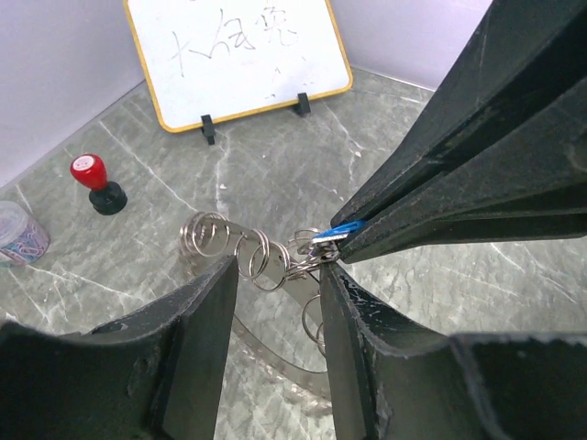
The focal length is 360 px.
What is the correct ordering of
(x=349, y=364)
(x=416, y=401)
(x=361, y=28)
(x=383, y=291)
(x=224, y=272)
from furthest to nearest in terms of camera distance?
1. (x=361, y=28)
2. (x=383, y=291)
3. (x=224, y=272)
4. (x=349, y=364)
5. (x=416, y=401)

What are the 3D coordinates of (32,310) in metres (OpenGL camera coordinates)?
(-0.281, -0.095, -0.383)

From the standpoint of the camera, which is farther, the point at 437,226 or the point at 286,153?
the point at 286,153

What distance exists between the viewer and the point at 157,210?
459mm

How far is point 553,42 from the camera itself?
65mm

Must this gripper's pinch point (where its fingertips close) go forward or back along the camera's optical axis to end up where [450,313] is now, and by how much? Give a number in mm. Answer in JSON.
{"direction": "forward", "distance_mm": 225}

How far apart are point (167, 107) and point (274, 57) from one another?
0.176 metres

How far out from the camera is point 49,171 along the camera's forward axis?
0.501 m

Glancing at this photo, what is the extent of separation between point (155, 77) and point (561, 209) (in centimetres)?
52.9

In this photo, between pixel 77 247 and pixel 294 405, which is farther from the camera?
pixel 77 247

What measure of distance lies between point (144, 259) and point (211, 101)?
247mm

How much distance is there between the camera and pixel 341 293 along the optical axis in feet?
0.331

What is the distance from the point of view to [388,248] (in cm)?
11.9

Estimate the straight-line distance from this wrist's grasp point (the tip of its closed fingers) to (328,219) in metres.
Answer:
0.302

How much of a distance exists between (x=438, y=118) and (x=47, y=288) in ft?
1.478

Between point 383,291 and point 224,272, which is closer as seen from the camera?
point 224,272

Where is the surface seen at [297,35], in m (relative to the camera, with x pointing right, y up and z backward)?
(0.008, 0.287, -0.547)

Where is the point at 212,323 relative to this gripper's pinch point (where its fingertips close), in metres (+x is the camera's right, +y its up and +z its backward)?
(-0.025, -0.011, 0.045)

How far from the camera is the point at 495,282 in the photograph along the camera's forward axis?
0.394 m

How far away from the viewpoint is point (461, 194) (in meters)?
0.083

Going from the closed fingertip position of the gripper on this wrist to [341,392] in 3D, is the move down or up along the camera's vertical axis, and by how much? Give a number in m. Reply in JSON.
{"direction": "down", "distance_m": 0.021}

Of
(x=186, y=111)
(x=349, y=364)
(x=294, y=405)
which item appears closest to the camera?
(x=349, y=364)

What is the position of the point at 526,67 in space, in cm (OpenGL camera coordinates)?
(4.6, 3.0, -6.9)

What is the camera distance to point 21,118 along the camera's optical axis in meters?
0.496

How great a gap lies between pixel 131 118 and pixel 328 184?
334 mm

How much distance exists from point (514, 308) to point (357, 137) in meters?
0.300

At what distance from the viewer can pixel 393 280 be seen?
1.303 ft
